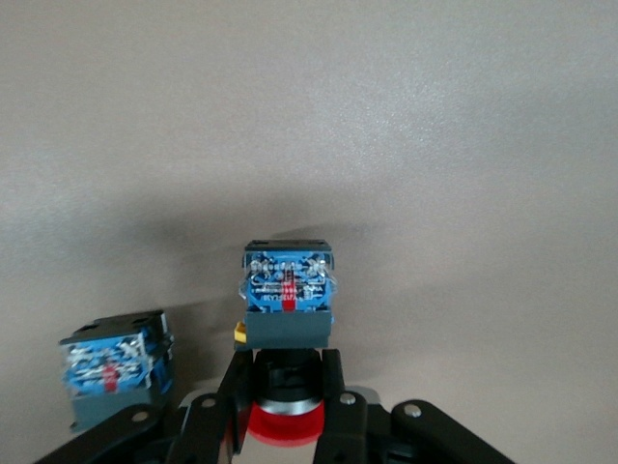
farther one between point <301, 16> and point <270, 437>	point <301, 16>
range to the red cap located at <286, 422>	5.5 inches
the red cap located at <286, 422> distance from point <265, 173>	4.2 inches
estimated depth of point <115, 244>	7.0 inches
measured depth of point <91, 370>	6.2 inches
